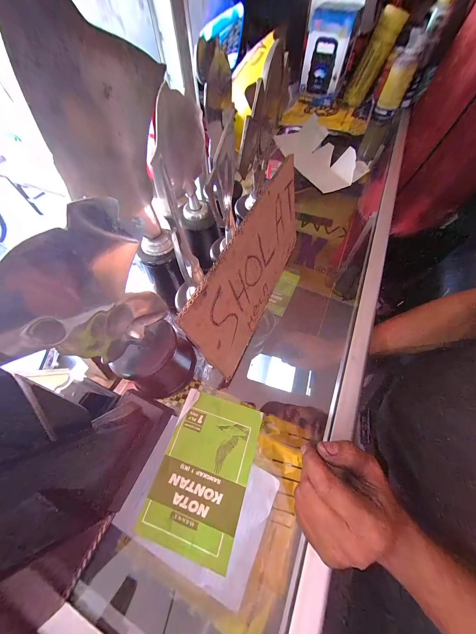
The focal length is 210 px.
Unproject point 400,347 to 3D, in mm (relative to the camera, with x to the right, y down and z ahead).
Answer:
(303, 56, 395)

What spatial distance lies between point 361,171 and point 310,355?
1.484ft

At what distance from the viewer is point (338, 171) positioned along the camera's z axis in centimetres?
53.6

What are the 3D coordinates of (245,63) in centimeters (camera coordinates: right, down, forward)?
(2.0, -62.9, 52.5)

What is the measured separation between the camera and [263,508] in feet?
1.089

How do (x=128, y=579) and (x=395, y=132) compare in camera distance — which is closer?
(x=128, y=579)

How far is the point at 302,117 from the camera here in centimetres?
68.3

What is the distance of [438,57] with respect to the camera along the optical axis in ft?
1.973

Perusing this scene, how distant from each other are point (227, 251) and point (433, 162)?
0.913 m

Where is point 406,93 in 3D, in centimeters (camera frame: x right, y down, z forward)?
(51.3, -68.1, 64.5)

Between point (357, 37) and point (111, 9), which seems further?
point (111, 9)

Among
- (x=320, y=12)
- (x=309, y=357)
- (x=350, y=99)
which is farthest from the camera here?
(x=350, y=99)

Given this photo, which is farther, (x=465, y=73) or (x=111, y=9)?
(x=111, y=9)

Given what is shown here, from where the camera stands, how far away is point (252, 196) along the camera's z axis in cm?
32.1

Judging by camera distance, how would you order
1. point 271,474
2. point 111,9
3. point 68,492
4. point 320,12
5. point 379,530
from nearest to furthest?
point 379,530 < point 68,492 < point 271,474 < point 320,12 < point 111,9

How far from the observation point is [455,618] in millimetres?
195

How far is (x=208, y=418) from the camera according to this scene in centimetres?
27.9

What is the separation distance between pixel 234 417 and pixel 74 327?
0.684 ft

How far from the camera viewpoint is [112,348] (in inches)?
8.19

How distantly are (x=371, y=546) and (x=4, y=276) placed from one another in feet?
1.025

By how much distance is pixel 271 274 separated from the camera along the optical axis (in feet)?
1.180

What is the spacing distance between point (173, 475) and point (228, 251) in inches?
10.42

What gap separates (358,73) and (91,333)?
1039 mm
